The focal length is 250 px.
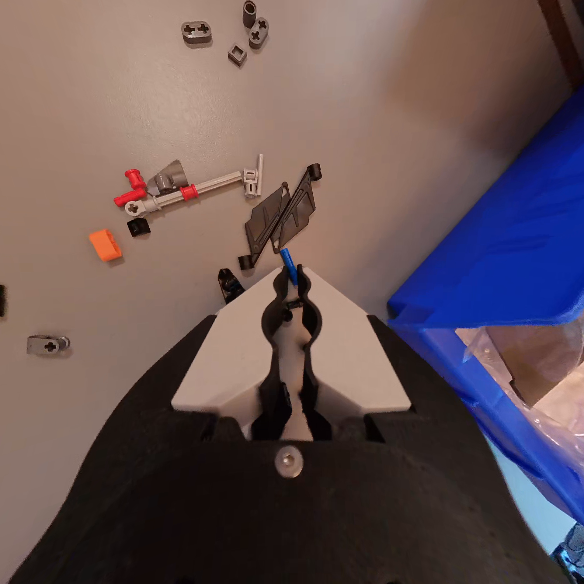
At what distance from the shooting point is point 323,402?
0.072m

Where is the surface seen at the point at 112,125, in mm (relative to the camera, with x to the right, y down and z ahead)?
(-94, -88, 129)

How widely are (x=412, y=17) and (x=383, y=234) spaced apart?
0.476 feet

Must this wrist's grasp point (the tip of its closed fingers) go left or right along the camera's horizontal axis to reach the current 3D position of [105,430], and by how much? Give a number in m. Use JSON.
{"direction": "left", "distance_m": 0.045}

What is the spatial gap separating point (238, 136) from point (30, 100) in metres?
0.099

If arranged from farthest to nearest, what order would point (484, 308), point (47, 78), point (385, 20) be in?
point (385, 20), point (47, 78), point (484, 308)

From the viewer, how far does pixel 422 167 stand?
174 millimetres

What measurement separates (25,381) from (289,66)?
229 millimetres

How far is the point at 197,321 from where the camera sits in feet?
0.478

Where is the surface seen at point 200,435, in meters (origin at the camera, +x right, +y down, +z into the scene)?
(-0.021, 0.034, 0.057)

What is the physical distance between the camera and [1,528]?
12.9cm

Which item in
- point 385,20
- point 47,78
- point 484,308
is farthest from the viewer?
point 385,20

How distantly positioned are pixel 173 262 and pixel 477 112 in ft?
0.785

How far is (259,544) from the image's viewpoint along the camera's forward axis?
0.040 m

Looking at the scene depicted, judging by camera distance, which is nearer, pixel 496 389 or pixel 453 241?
pixel 496 389

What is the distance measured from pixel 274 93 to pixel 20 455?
0.245m

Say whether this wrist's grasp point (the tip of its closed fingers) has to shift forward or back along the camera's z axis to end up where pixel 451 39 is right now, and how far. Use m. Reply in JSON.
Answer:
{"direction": "forward", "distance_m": 0.020}

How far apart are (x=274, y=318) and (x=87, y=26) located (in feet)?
0.573

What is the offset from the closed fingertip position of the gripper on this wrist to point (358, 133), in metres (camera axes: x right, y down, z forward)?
(0.043, -0.089, 0.009)

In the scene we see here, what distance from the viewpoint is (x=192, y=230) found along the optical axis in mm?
142

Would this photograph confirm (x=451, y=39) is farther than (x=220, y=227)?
Yes

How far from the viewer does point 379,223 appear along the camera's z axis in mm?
169

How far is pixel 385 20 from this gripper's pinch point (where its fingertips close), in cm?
17.3

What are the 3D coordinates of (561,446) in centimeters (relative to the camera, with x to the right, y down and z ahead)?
(16.1, 9.3, 14.6)

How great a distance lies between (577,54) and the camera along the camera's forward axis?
0.199m

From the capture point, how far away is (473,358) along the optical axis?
0.131 m
